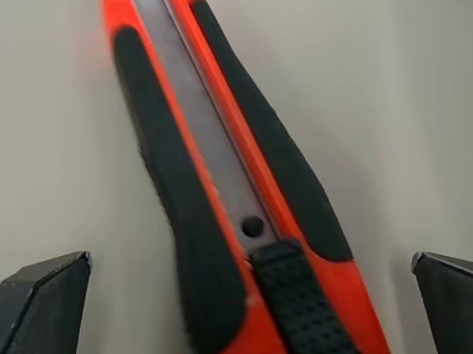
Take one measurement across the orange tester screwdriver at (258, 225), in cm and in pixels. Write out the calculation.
Real size: about 3.6 cm
Endpoints: (175, 253), (329, 202)
Size in the image = sqrt((329 - 175)^2 + (253 - 202)^2) = 162 px
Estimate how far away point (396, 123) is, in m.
0.136
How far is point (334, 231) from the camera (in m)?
0.106
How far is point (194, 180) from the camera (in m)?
0.109
